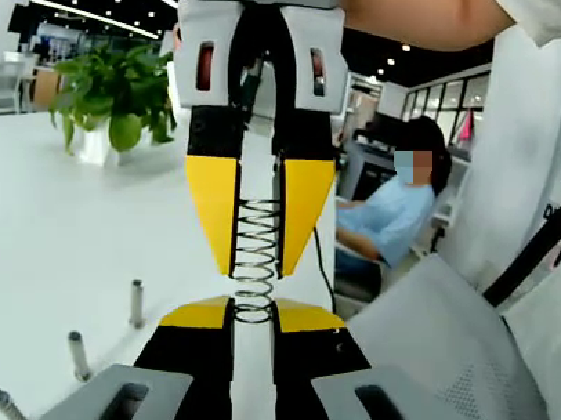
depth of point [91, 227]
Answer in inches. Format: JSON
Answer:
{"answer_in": 15.0}
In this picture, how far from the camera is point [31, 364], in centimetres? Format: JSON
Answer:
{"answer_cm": 15.8}
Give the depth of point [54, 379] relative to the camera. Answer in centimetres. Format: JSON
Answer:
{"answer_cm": 16.1}
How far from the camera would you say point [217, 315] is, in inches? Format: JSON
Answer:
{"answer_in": 3.7}
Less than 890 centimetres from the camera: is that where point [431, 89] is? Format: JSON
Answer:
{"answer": true}
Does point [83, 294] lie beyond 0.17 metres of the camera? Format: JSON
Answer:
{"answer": true}
